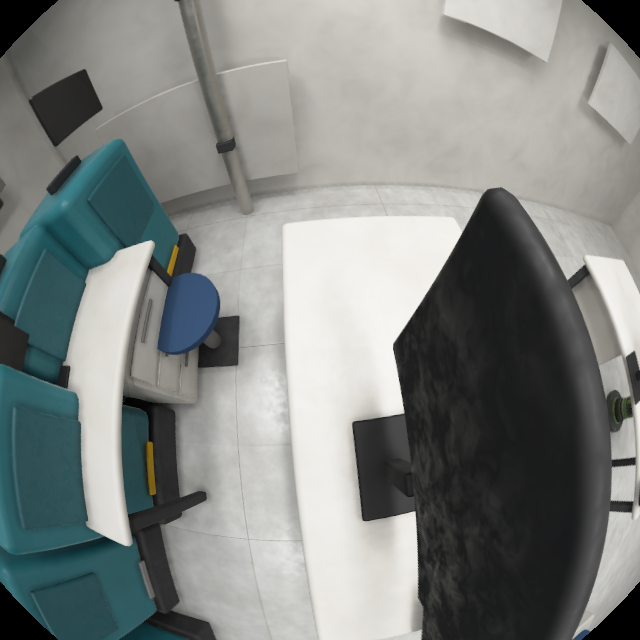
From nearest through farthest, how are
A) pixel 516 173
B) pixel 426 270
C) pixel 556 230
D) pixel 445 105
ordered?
pixel 426 270 < pixel 445 105 < pixel 516 173 < pixel 556 230

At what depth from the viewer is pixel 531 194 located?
80.07 inches

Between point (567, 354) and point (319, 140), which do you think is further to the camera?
point (319, 140)

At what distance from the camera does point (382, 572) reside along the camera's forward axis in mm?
410

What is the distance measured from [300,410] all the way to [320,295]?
0.347 meters

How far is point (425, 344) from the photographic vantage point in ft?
0.955

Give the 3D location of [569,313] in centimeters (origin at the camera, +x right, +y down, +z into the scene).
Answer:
(13.9, -0.4, 8.9)

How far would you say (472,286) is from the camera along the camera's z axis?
0.179 m

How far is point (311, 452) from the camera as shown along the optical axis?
57.5 centimetres

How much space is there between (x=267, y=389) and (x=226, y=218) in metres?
1.553

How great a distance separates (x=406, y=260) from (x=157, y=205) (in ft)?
5.089

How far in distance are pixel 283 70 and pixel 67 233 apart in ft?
4.948

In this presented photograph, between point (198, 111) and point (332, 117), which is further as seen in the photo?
point (332, 117)

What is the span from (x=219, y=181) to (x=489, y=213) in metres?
2.128

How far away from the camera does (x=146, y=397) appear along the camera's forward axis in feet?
3.698

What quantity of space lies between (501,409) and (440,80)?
2255 mm

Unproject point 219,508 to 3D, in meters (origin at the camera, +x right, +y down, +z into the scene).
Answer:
(-0.586, 1.099, 1.077)

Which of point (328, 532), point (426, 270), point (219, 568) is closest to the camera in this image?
point (328, 532)

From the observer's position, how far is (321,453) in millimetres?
574

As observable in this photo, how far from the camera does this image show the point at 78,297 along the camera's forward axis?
80.5 centimetres

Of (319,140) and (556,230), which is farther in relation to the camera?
(556,230)

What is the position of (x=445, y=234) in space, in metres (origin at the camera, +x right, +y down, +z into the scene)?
(0.499, -0.340, 0.864)

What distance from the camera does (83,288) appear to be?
0.840 metres
